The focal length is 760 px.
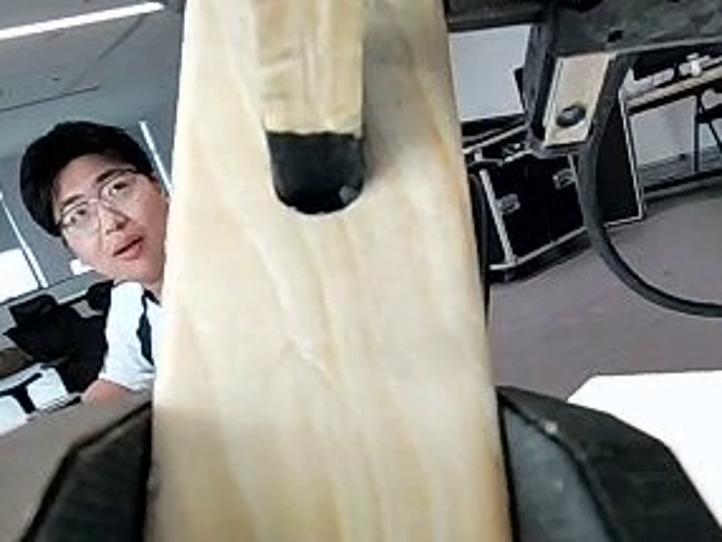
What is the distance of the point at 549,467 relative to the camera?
0.073 m

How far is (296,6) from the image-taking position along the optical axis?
0.260ft

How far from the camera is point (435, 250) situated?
3.69 inches

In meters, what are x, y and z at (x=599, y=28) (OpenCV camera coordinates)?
(0.043, -0.043, 0.148)

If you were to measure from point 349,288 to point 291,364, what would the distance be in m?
0.012

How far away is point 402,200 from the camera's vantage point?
0.321 feet

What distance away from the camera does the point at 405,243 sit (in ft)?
0.311

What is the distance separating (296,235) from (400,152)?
1.8cm

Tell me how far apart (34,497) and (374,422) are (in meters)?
0.036

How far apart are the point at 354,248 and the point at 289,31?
0.086ft

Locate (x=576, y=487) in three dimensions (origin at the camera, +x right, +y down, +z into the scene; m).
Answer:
(0.019, 0.019, 0.067)

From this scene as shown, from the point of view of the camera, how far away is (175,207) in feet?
0.325

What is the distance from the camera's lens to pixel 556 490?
70 mm

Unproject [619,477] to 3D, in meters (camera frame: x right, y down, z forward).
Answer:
(0.022, 0.018, 0.066)

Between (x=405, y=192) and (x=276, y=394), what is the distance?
3.1cm

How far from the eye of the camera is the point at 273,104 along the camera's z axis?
0.089m

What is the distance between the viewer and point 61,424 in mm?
75
